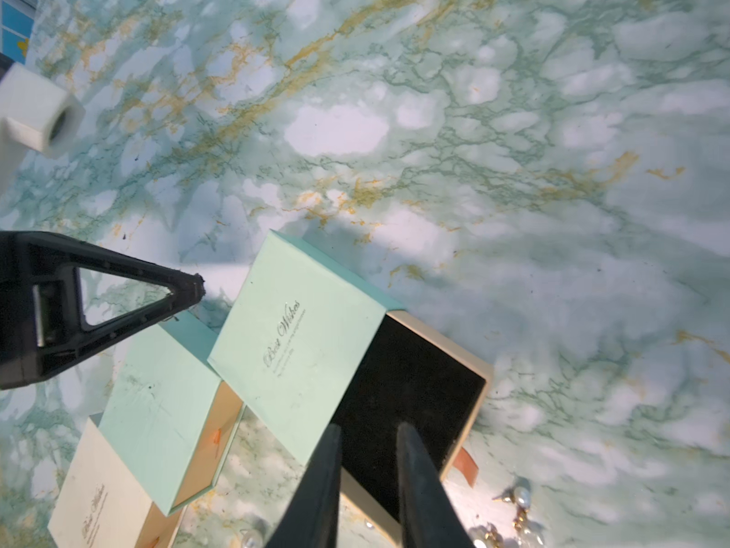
More than 3 in between the camera and the spot at <620, 504>?
1) Yes 2) No
Answer: 1)
Please report the distance between the lens and the spot at <333, 134>.
1) 5 in 2) 3 in 3) 9 in 4) 1 in
Answer: 3)
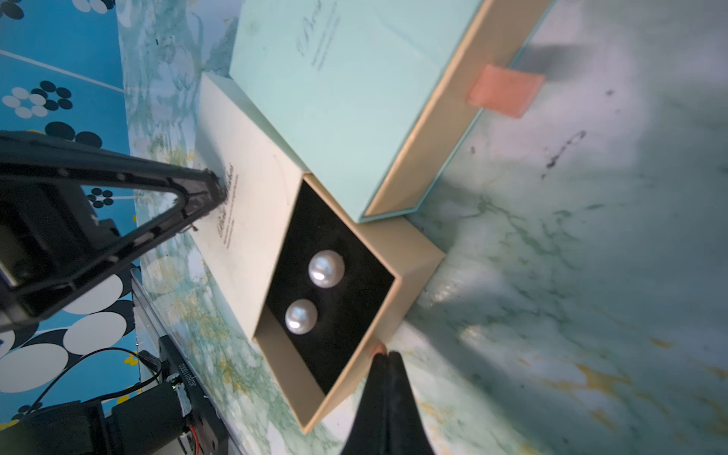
More than 3 in between the camera and the spot at <313, 414>?
1) No 2) Yes
Answer: 2)
Please report the distance between the lens and the spot at <582, 363>.
1) 1 in 2) 6 in 3) 3 in
Answer: 3)
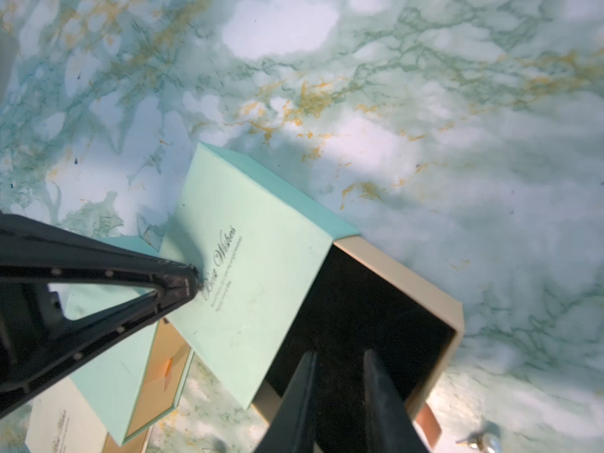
More than 5 in between the camera and the spot at <374, 310>?
1) Yes 2) No
Answer: 2)
Please report the distance between the lens and the spot at <67, 203>.
1) 11 in 2) 22 in
Answer: 1)
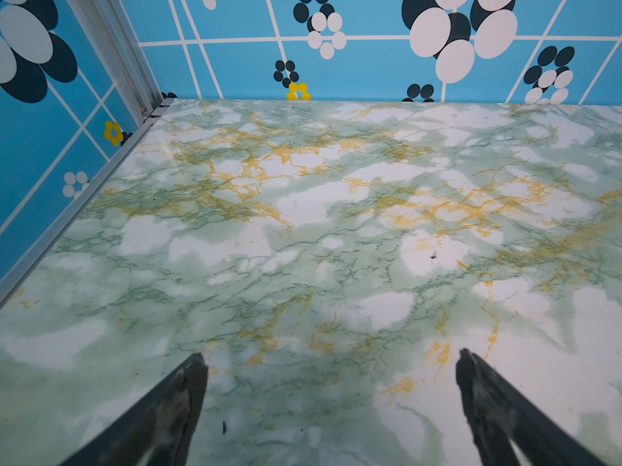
More than 35 in between the camera and the spot at <352, 53>?
1) No 2) Yes
Answer: 1)
Please report the distance between the lens and the spot at <600, 277>.
1) 16 in 2) 8 in
Answer: 2)
